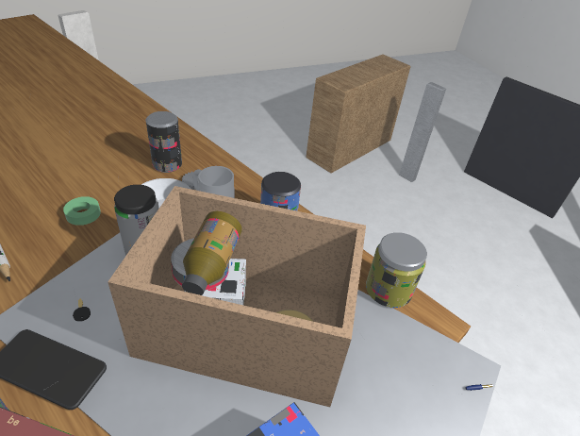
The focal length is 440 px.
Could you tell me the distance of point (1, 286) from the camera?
72.4cm

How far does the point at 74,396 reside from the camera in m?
0.588

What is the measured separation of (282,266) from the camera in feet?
2.396

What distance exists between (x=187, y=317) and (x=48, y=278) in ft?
1.127

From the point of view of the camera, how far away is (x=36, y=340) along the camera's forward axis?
2.116 feet

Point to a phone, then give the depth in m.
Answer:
(47, 369), 0.613 m

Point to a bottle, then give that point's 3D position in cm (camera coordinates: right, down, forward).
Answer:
[210,251], at (-10.5, 4.4, 58.0)

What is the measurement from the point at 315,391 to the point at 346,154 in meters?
1.899

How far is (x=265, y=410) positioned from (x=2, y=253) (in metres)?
0.527

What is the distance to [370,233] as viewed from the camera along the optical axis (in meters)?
2.047

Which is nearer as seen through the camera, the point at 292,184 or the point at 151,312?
the point at 151,312

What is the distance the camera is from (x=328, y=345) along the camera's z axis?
1.706 ft

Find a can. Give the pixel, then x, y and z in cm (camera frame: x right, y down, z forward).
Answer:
(164, 141), at (-26.6, -16.3, 92.9)

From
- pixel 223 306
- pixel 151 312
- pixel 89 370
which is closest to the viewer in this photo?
pixel 223 306

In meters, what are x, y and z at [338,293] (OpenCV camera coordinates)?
(0.082, 0.129, 0.745)

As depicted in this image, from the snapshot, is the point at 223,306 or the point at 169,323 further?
the point at 169,323

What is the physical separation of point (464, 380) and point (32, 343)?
0.642 meters

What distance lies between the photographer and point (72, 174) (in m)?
0.956

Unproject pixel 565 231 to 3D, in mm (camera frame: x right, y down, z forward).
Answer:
(1365, 68, 2174)

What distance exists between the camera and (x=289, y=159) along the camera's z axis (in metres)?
2.442
